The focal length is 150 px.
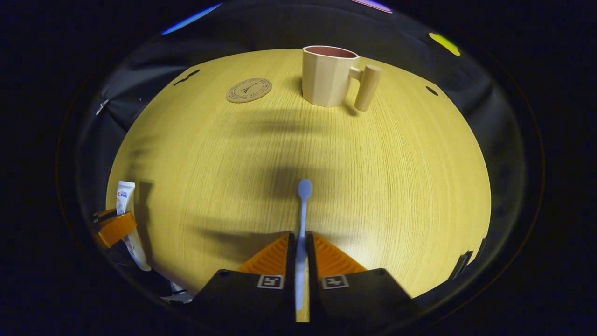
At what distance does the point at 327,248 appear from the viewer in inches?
4.36

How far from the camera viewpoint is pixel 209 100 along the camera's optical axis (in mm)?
232

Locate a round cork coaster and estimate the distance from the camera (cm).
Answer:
[249,90], 23.3 cm

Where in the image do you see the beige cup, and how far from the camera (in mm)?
[327,74], 152 mm

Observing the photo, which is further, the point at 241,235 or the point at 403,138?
the point at 403,138

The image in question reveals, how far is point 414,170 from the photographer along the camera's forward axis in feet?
0.546

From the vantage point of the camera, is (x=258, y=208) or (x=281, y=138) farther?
(x=281, y=138)

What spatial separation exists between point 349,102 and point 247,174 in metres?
0.201

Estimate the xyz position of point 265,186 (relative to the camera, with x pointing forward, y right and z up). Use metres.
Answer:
(0.165, -0.037, -0.019)

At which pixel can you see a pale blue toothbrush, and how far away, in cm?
[304,195], 15.3 cm

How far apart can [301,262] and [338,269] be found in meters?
0.050

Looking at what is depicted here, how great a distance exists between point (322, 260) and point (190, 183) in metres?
0.192

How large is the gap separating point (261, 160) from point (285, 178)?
0.127ft

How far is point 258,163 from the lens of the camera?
0.576 ft

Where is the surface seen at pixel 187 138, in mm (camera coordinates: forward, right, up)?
(197, -190, 65)

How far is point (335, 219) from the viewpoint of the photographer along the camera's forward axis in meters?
0.149

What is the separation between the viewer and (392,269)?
11.9 centimetres

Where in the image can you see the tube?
(125, 198)

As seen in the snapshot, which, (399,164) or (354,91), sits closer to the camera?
(399,164)

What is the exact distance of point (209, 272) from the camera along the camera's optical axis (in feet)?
0.400

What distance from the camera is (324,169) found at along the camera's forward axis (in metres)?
0.171
